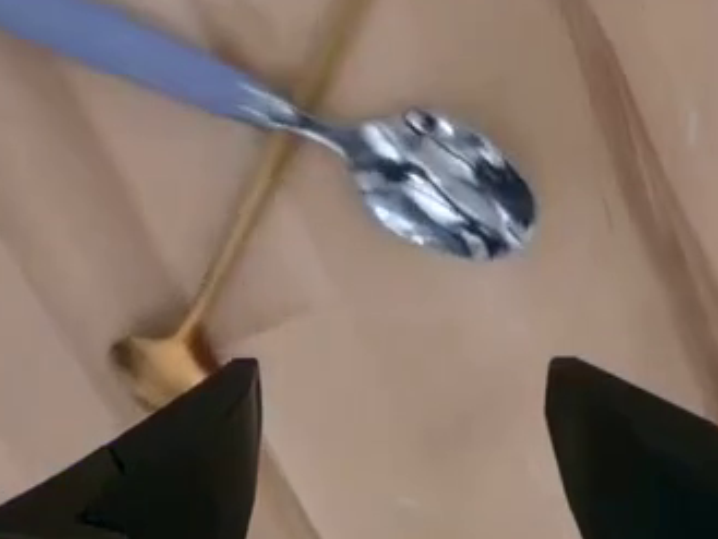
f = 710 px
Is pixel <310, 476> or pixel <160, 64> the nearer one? Pixel <160, 64>.
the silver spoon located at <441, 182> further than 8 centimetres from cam Yes.
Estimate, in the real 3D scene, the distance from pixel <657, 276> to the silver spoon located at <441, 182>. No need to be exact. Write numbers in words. Seven centimetres.
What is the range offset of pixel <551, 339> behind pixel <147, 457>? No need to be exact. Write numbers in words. Fourteen centimetres.
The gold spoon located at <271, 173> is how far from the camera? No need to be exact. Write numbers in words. Twenty centimetres.
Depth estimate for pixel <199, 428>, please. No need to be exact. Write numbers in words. Eight centimetres.
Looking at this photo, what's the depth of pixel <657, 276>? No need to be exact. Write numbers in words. Twenty centimetres.
